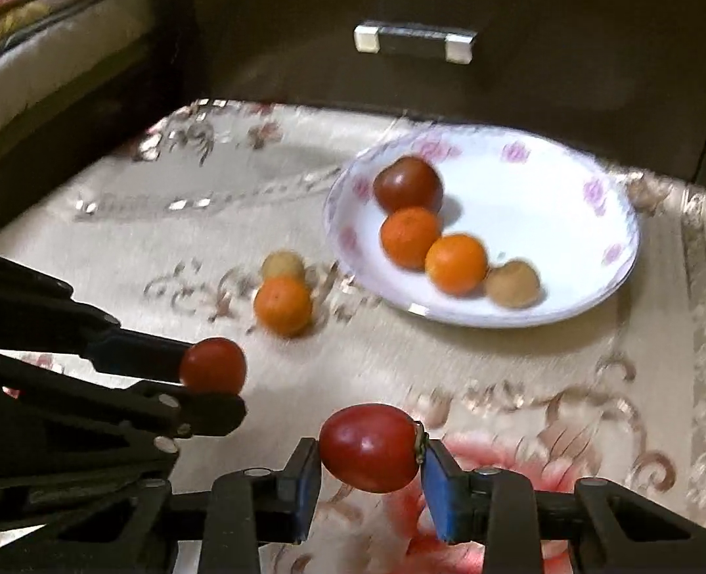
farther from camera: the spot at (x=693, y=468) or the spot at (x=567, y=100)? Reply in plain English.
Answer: Between the spot at (x=693, y=468) and the spot at (x=567, y=100), the greater distance from the camera belongs to the spot at (x=567, y=100).
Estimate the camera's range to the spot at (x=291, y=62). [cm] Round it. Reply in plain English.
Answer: From the lens, the spot at (x=291, y=62) is about 39 centimetres away.
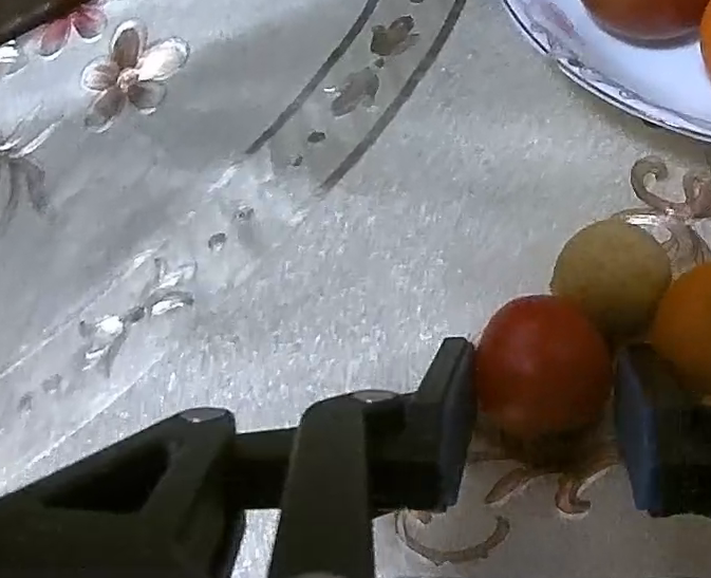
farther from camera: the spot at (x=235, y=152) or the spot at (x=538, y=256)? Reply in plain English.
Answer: Between the spot at (x=235, y=152) and the spot at (x=538, y=256), the greater distance from the camera belongs to the spot at (x=235, y=152).
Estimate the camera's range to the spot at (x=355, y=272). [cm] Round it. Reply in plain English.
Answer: From the lens, the spot at (x=355, y=272) is about 20 centimetres away.
